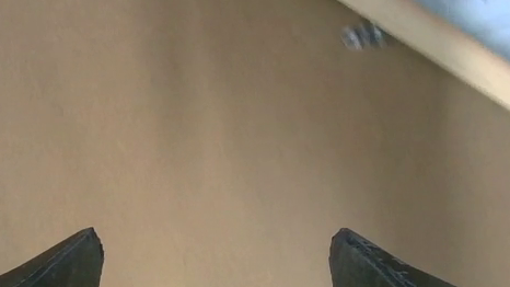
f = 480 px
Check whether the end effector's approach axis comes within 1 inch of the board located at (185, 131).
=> no
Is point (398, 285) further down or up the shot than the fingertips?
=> down
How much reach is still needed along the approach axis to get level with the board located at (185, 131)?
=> about 3.9 inches
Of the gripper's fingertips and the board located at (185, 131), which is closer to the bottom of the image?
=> the gripper's fingertips
